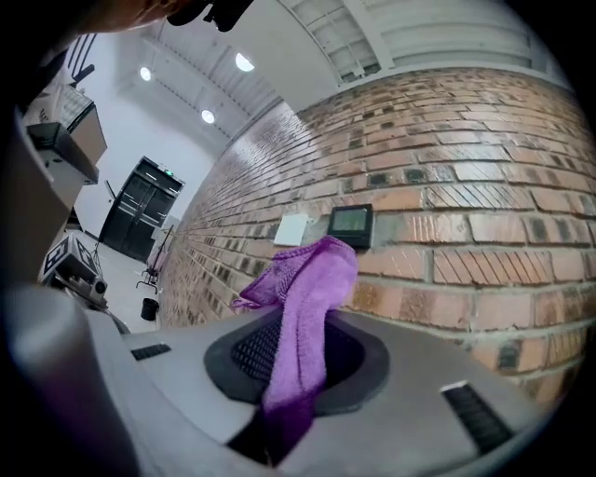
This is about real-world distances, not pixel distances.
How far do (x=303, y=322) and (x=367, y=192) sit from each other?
29.3cm

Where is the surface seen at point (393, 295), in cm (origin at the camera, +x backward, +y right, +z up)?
(-17.9, 14.1, -8.9)

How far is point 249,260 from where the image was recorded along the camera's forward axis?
440 millimetres

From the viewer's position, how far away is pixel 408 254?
18.9cm

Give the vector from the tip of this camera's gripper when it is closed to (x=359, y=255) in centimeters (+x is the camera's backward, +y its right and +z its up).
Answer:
(-13.2, 11.6, 1.9)

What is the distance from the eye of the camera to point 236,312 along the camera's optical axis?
1.205ft

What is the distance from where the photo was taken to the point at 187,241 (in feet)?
4.498

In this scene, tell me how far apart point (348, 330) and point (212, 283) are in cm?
64.4

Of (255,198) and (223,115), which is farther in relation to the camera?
(223,115)

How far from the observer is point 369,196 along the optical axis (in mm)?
277

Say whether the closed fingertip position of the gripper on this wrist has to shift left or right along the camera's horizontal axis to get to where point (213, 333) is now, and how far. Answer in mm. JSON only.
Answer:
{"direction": "left", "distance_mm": 35}

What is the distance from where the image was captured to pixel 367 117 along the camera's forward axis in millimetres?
397

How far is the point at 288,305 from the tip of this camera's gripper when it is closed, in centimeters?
1.9

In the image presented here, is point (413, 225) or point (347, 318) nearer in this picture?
point (347, 318)

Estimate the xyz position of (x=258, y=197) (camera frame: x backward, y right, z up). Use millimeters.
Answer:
(-604, -182, 177)

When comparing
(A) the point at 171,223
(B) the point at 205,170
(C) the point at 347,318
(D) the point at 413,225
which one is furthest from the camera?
(B) the point at 205,170

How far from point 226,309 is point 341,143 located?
67.6 cm

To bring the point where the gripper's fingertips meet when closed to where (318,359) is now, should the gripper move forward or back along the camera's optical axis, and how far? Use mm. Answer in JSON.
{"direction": "back", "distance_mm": 35}

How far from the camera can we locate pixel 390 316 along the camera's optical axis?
16.8 centimetres

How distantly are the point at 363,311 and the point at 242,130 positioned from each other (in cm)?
569.9

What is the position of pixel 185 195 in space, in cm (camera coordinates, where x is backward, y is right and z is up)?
(-419.9, -411.7, 150.3)

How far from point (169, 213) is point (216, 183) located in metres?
4.047

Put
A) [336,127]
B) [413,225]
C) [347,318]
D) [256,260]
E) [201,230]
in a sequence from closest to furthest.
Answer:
[347,318] → [413,225] → [256,260] → [336,127] → [201,230]

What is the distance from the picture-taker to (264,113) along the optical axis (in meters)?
3.272

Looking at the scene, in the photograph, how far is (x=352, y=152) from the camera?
0.367 meters

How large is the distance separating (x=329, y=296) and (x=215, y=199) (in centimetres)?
146.7

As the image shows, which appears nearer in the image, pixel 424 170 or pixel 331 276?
pixel 331 276
